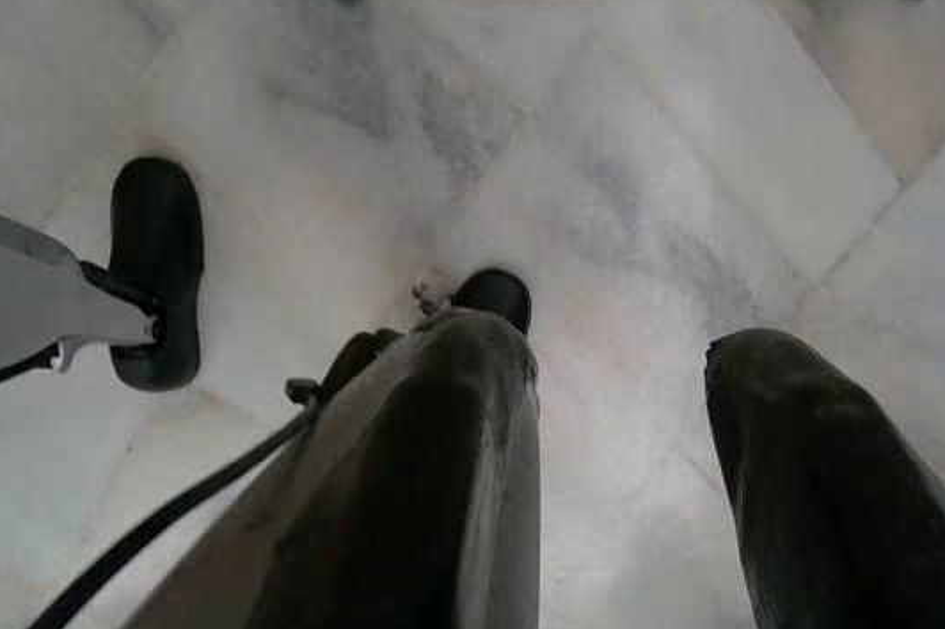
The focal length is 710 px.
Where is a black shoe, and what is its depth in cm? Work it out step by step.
Pixel: (496, 292)
Edge pixels: (466, 282), (530, 309)
Size in the image = √((530 − 466)² + (309 − 282)²) = 69 px
True size ≈ 6.1 cm
Depth = focal length × true size / size in the image = 710 × 6.1 / 69 = 62.8 cm
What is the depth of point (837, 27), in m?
0.622
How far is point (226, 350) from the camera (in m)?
0.641
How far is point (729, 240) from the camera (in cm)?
64.3
